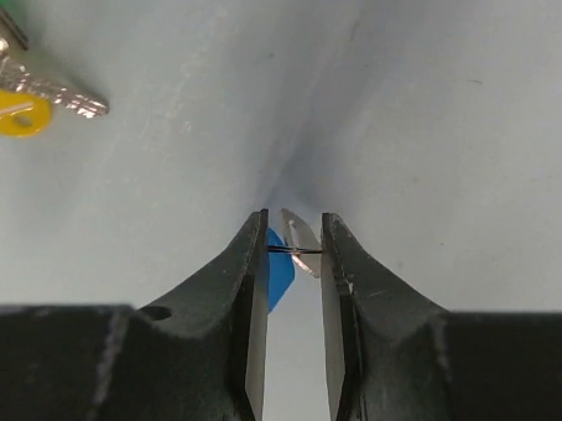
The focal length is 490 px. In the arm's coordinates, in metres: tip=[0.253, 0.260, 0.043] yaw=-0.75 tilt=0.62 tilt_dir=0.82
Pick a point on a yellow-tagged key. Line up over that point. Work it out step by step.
Yellow-tagged key: at (17, 115)
Going straight down, the gripper lands at: (297, 190)
Gap right in the picture ≈ -0.092 m
Gap up in the picture ≈ 0.032 m
Picture right, in the arm's axes = (cos(yaw), sin(yaw)) = (cos(-0.75), sin(-0.75)) = (0.732, -0.682)
Picture up, in the arm's axes = (-sin(yaw), cos(yaw)) = (0.682, 0.732)
Move = gap right × picture right + gap up × picture up = -0.092 × (0.732, -0.682) + 0.032 × (0.682, 0.732) = (-0.046, 0.086) m
Target = tip + move = (0.253, 0.260) + (-0.046, 0.086) = (0.207, 0.346) m
Length of the move = √((-0.046)² + 0.086²) = 0.098 m
Already lined up (within 0.02 m)? 0.098 ≥ 0.02, so no
